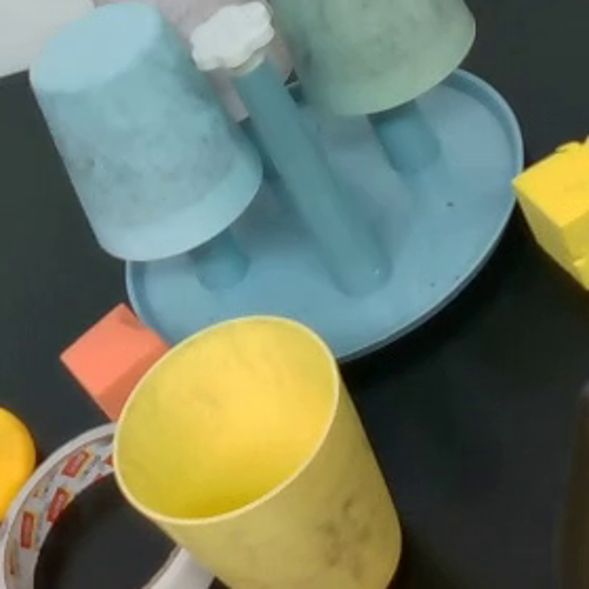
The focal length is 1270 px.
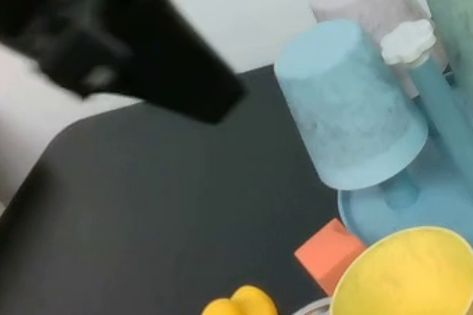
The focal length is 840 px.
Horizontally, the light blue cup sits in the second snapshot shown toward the right.
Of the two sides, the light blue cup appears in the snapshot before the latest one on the left.
